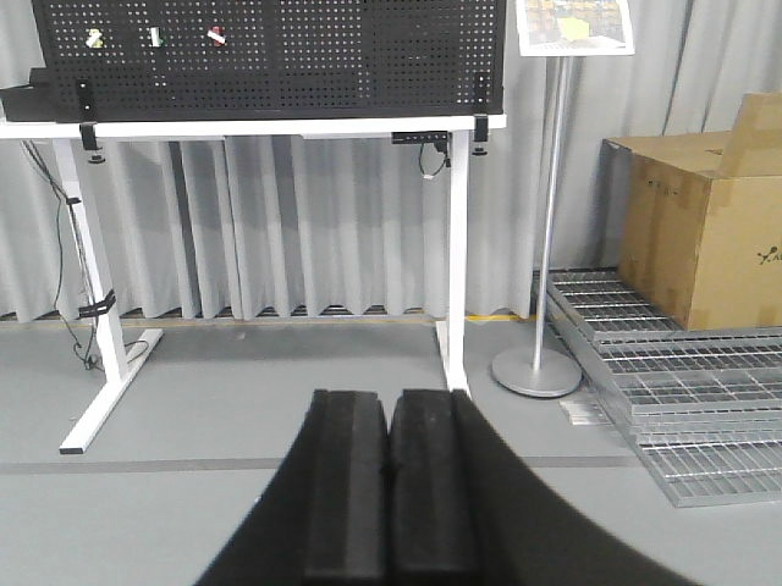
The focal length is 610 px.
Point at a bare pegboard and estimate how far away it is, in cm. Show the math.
Pixel: (155, 60)
Edge pixels: (45, 60), (501, 60)
Span in the image = 501 - 45 = 456 px
Actual span ~ 97.7 cm
Distance from the camera = focal length * actual span / span in the image = 610 * 97.7 / 456 = 130.7 cm
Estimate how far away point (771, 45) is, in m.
2.122
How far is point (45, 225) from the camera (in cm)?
215.5
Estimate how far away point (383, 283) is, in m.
2.295
